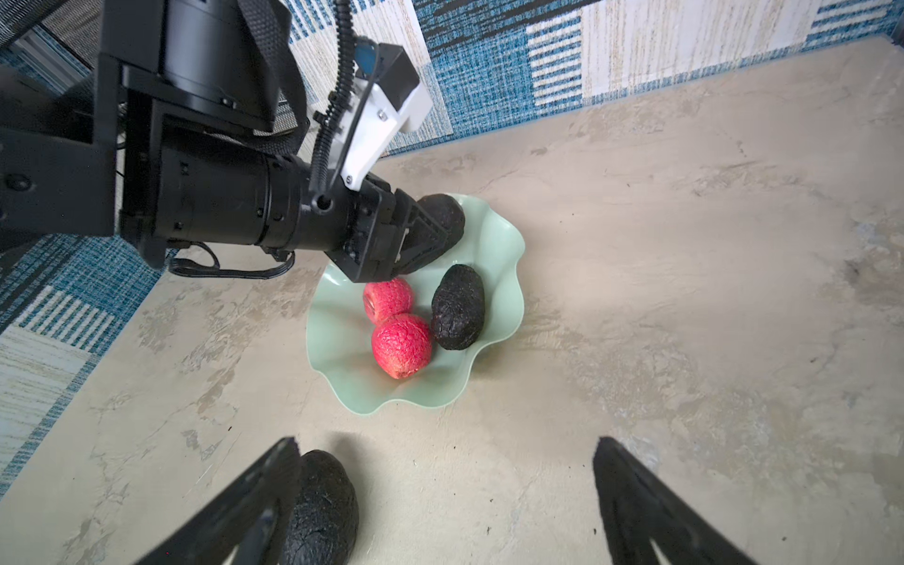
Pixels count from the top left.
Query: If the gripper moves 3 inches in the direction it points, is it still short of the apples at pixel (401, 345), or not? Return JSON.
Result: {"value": true}
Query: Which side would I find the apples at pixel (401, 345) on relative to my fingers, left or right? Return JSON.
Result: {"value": "left"}
